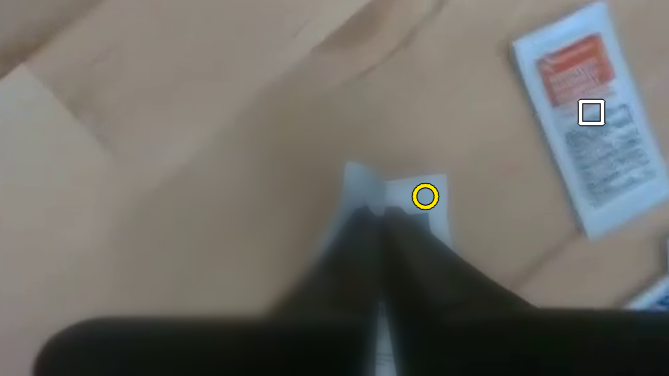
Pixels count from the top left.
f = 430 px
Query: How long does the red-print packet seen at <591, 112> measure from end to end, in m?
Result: 0.063m
